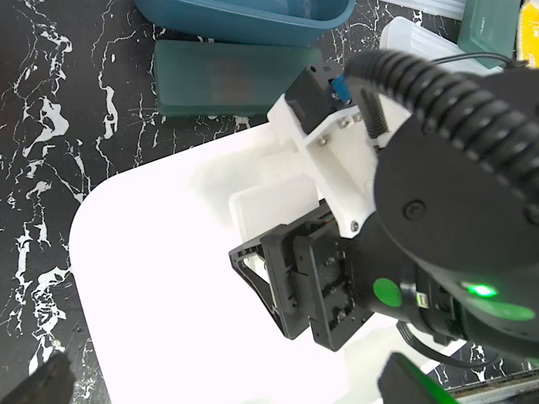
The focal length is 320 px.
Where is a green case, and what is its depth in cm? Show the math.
Pixel: (216, 79)
Edge pixels: (238, 44), (238, 115)
Size in the image = 115 − 44 = 71 px
Real size ≈ 7.3 cm
Depth = focal length × real size ÷ size in the image = 320 × 7.3 ÷ 71 = 32.9 cm
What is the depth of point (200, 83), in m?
0.327
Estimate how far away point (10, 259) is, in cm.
27.8
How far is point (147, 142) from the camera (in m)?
0.328
